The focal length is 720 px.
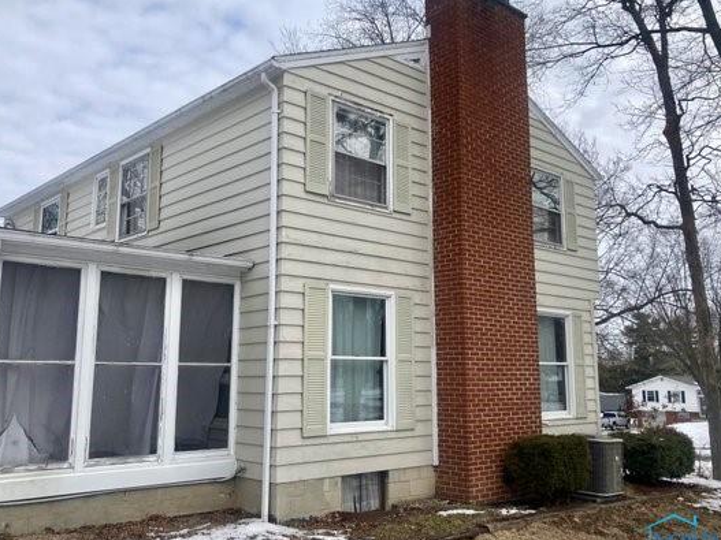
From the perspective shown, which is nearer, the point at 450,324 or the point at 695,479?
the point at 450,324

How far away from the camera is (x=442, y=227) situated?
9.63 m

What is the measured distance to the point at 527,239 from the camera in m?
10.3

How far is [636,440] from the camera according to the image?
1091cm

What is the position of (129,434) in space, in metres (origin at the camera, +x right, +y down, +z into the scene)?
(-2.46, 1.75, 7.74)

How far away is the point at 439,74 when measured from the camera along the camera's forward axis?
999cm

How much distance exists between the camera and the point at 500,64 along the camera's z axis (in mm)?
10397

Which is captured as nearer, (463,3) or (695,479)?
(463,3)

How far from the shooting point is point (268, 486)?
25.6 feet

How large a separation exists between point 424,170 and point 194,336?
3.84m

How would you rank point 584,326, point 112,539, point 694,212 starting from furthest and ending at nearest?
point 694,212, point 584,326, point 112,539

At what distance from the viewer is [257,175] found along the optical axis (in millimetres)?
8671

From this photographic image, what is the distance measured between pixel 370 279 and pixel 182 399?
265cm

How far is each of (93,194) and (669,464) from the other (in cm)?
1043

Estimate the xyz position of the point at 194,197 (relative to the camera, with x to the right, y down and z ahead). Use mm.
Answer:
(-2264, -994, 9868)

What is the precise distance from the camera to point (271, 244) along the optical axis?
26.9 ft

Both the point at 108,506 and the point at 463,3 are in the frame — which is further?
the point at 463,3

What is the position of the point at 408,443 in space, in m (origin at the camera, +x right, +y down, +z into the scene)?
(0.60, 2.17, 9.07)

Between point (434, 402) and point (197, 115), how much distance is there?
4.99m

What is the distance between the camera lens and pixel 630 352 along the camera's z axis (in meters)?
50.0

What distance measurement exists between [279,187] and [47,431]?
3.52 meters

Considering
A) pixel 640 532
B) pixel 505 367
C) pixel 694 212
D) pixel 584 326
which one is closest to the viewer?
pixel 640 532

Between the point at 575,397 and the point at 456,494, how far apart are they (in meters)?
3.61
